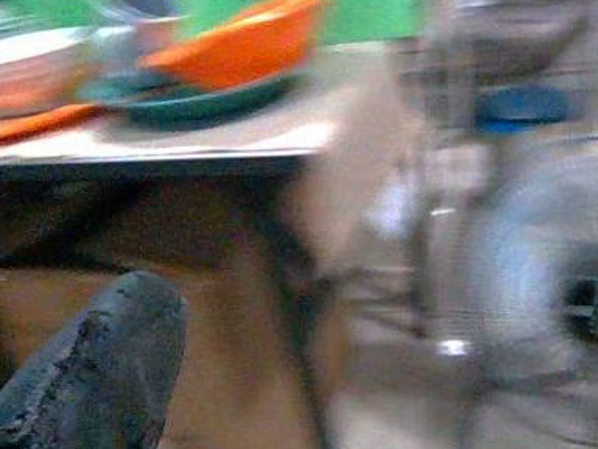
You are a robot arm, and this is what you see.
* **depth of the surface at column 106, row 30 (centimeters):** 61
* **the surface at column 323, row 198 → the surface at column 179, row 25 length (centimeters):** 25
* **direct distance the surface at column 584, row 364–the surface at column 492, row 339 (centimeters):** 15
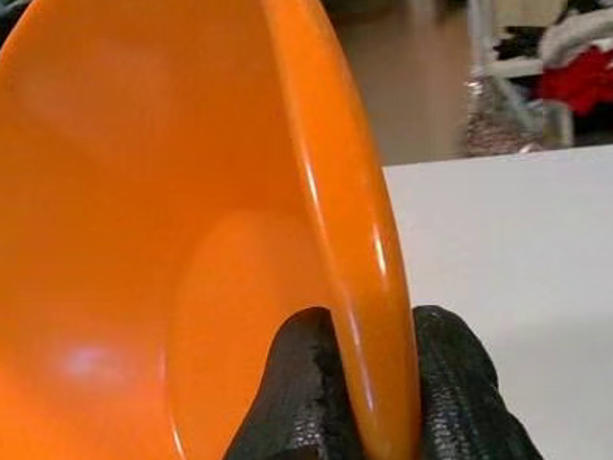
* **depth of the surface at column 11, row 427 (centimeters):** 19
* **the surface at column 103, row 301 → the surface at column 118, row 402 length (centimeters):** 3
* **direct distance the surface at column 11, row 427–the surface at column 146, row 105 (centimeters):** 11
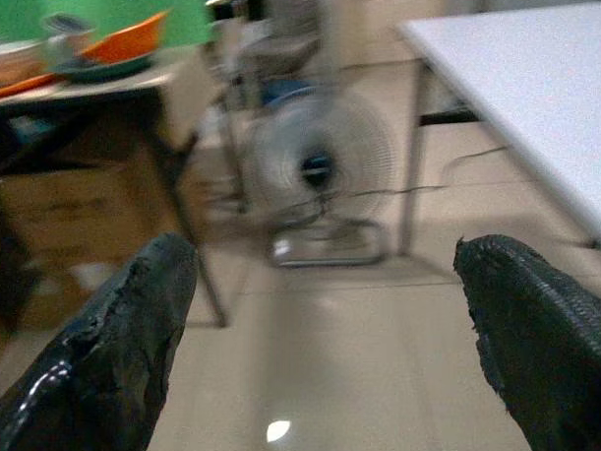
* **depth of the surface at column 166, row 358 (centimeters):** 8
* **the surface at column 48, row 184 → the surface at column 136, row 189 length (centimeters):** 19
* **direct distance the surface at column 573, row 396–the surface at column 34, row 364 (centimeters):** 8
